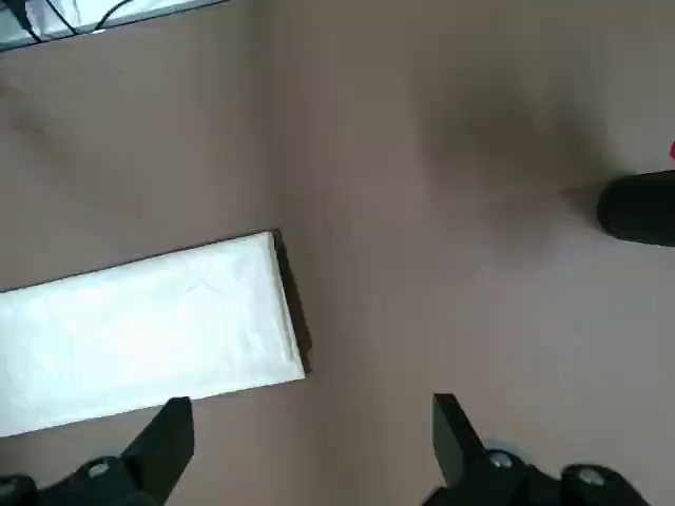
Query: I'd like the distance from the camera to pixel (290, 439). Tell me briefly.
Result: Roughly 68.1 cm.
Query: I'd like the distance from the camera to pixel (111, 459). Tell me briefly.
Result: Roughly 10.2 cm.
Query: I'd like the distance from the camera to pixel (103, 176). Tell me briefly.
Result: Roughly 66.1 cm.
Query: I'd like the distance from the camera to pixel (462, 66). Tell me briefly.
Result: Roughly 60.2 cm.
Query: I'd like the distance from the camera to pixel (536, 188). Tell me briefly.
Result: Roughly 61.1 cm.
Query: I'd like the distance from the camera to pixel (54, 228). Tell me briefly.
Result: Roughly 67.6 cm.
